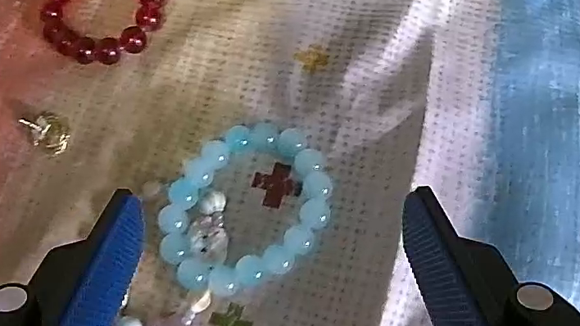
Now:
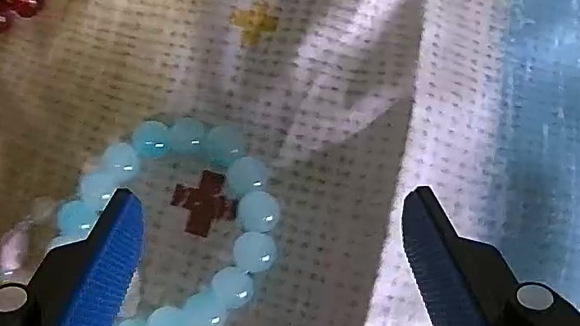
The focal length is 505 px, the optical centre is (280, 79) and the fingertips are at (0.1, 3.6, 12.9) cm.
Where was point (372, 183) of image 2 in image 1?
[398, 165]
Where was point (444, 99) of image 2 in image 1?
[448, 110]
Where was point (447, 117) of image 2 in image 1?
[450, 122]
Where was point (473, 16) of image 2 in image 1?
[468, 53]
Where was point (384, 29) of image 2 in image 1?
[404, 63]
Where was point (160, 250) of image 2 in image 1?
[243, 219]
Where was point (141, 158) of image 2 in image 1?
[230, 152]
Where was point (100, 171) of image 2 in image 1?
[198, 162]
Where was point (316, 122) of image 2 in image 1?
[358, 125]
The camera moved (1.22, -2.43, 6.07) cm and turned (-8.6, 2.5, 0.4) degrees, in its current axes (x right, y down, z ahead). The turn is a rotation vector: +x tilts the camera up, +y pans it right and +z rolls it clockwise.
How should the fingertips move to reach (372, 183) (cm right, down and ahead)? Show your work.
In image 1: (398, 165)
Lens distortion: small
With the camera's turn undone = (398, 165) rotated by (8.6, -2.5, -0.4) degrees = (374, 87)
Disparity in y = 87 - 183 = -96 px
Pixels from centre = 87 - 79 = 8 px
Depth = (focal length · move down - pixels from centre · move ahead) / disparity = (505 · (-2.43) - 8 · 6.07) / (-96) = (-1227.15 - 48.56) / (-96) = -1275.71 / (-96) = 13.3 cm
Right of the camera = (x - centre x) · depth / focal length = (372 - 280) · 13.3 / 505 = 2.4 cm
Down from the camera = (y - centre y) · depth / focal length = (183 - 79) · 13.3 / 505 = 2.7 cm
Offset = (right, down, depth) - fingertips = (2.4, 2.7, 13.3) - (0.1, 3.6, 12.9) = (2.3, -0.9, 0.4) cm
Between the fingers? maybe
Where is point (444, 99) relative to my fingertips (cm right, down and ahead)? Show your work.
In image 1: (448, 110)
Lens distortion: small
With the camera's turn undone = (448, 110) rotated by (8.6, -2.5, -0.4) degrees = (424, 33)
Disparity in y = 33 - 99 = -66 px
Pixels from centre = 33 - 79 = -46 px
Depth = (focal length · move down - pixels from centre · move ahead) / disparity = (505 · (-2.43) - (-46) · 6.07) / (-66) = (-1227.15 - (-279.22)) / (-66) = -947.93 / (-66) = 14.4 cm
Right of the camera = (x - centre x) · depth / focal length = (444 - 280) · 14.4 / 505 = 4.7 cm
Down from the camera = (y - centre y) · depth / focal length = (99 - 79) · 14.4 / 505 = 0.6 cm
Offset = (right, down, depth) - fingertips = (4.7, 0.6, 14.4) - (0.1, 3.6, 12.9) = (4.6, -3.0, 1.5) cm
Between the fingers? no
